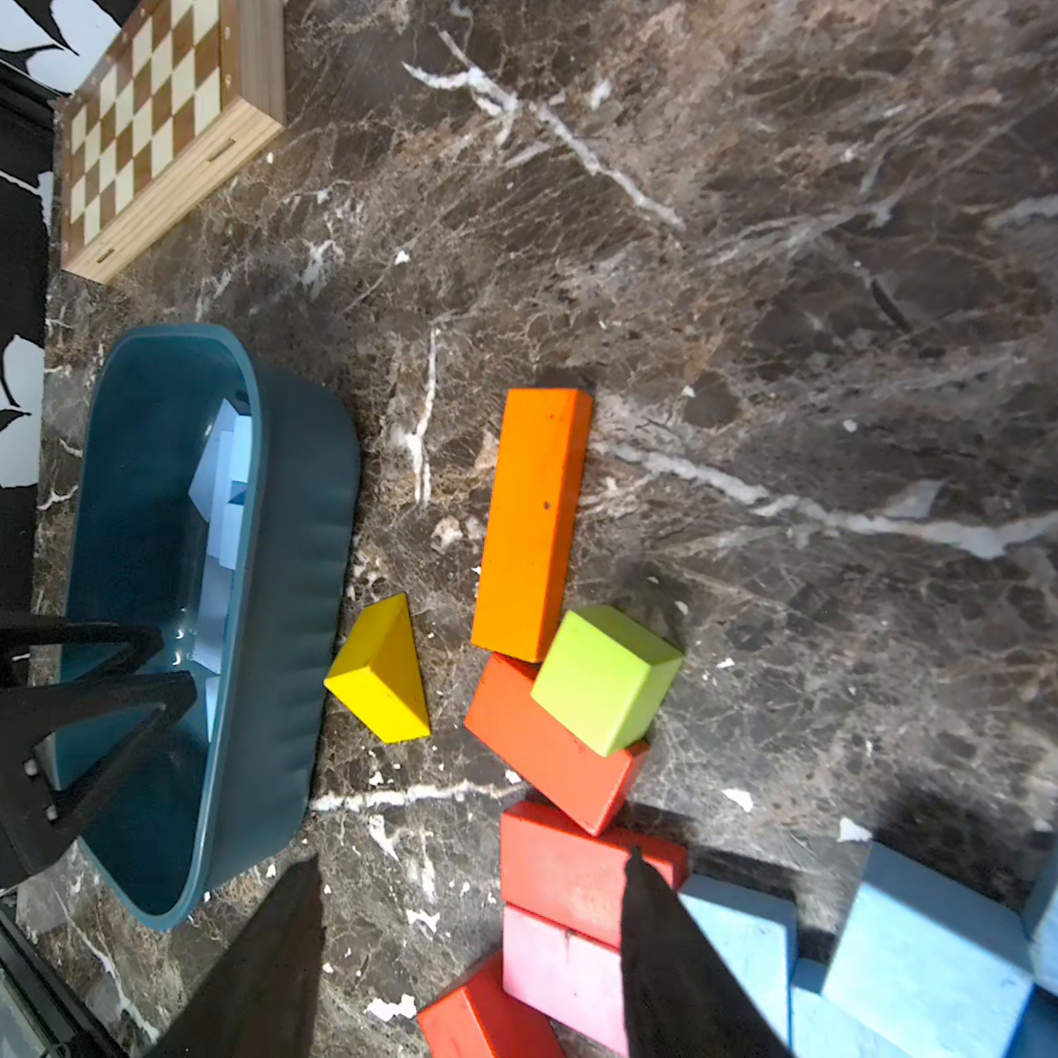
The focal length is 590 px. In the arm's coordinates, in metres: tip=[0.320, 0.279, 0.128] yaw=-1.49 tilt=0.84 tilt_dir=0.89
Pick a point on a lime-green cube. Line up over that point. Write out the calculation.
Lime-green cube: pixel (606, 674)
Spot straight below the gripper: (702, 745)
Offset right in the image ≈ -0.017 m
Offset up in the image ≈ 0.021 m
Image right, in the arm's axes = (cos(yaw), sin(yaw)) = (cos(-1.49), sin(-1.49)) = (0.081, -0.997)
Image up, in the arm's axes = (-sin(yaw), cos(yaw)) = (0.997, 0.081)
Move = offset right · image right + offset up · image up = -0.017 · (0.081, -0.997) + 0.021 · (0.997, 0.081) = (0.020, 0.019) m
New position = tip + move = (0.320, 0.279) + (0.020, 0.019) = (0.340, 0.298) m
Distance to move = √(0.020² + 0.019²) = 0.028 m
Lined up before the move (within 0.02 m)? 0.028 ≥ 0.02, so no
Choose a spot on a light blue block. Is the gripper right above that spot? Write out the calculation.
Light blue block: pixel (747, 920)
Spot straight below the gripper: (702, 745)
Offset right in the image ≈ 0.015 m
Offset up in the image ≈ -0.038 m
Image right, in the arm's axes = (cos(yaw), sin(yaw)) = (cos(-1.49), sin(-1.49)) = (0.081, -0.997)
Image up, in the arm's axes = (-sin(yaw), cos(yaw)) = (0.997, 0.081)
Move = offset right · image right + offset up · image up = 0.015 · (0.081, -0.997) + (-0.038) · (0.997, 0.081) = (-0.037, -0.018) m
New position = tip + move = (0.320, 0.279) + (-0.037, -0.018) = (0.283, 0.261) m
Distance to move = √((-0.037)² + (-0.018)²) = 0.041 m
Lined up (within 0.02 m)? 0.041 ≥ 0.02, so no
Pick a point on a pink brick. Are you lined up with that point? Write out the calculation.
Pink brick: pixel (558, 967)
Spot straight below the gripper: (702, 745)
Offset right in the image ≈ -0.043 m
Offset up in the image ≈ -0.071 m
Image right, in the arm's axes = (cos(yaw), sin(yaw)) = (cos(-1.49), sin(-1.49)) = (0.081, -0.997)
Image up, in the arm's axes = (-sin(yaw), cos(yaw)) = (0.997, 0.081)
Move = offset right · image right + offset up · image up = -0.043 · (0.081, -0.997) + (-0.071) · (0.997, 0.081) = (-0.074, 0.037) m
New position = tip + move = (0.320, 0.279) + (-0.074, 0.037) = (0.246, 0.316) m
Distance to move = √((-0.074)² + 0.037²) = 0.083 m
Lined up (within 0.02 m)? 0.083 ≥ 0.02, so no
